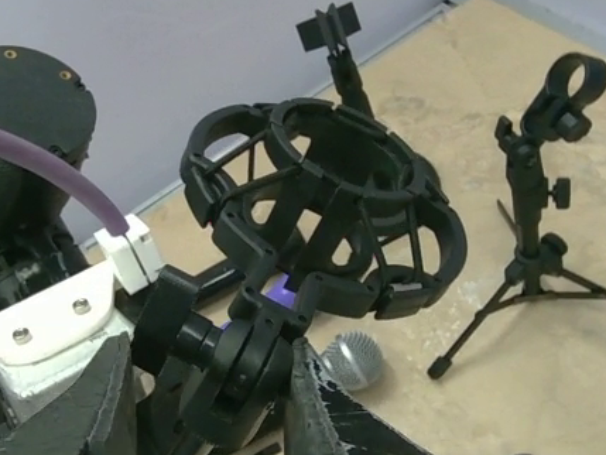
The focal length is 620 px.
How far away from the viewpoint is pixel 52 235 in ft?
0.854

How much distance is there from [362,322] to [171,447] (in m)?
0.367

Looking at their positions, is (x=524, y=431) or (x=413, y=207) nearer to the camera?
(x=413, y=207)

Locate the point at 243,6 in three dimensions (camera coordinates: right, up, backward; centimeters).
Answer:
(-7.5, 27.2, -75.7)

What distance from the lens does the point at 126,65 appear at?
2.397 feet

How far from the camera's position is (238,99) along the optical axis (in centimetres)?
83.4

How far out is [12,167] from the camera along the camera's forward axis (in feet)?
0.685

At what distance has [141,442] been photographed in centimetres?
25.5

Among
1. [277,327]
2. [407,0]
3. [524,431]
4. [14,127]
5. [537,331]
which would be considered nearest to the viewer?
[277,327]

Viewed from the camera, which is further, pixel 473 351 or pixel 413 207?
pixel 473 351

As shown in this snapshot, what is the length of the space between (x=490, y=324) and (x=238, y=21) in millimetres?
469

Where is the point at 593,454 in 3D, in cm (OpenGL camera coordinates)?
(21.2, -16.7, -47.2)

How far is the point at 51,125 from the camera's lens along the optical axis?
0.220 meters

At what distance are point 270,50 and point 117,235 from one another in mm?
669

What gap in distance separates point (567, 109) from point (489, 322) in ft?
0.752

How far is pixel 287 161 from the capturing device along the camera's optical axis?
183 mm

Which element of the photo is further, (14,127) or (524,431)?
(524,431)

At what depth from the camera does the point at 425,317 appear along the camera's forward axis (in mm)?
579

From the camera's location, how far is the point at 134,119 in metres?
0.778

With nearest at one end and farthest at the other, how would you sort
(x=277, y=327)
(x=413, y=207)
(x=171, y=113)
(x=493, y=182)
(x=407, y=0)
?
(x=277, y=327), (x=413, y=207), (x=493, y=182), (x=171, y=113), (x=407, y=0)

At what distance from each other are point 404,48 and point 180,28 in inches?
11.30

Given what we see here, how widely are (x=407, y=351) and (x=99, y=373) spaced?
47.3 cm

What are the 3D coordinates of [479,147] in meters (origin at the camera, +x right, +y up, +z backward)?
(0.184, 0.084, -0.679)
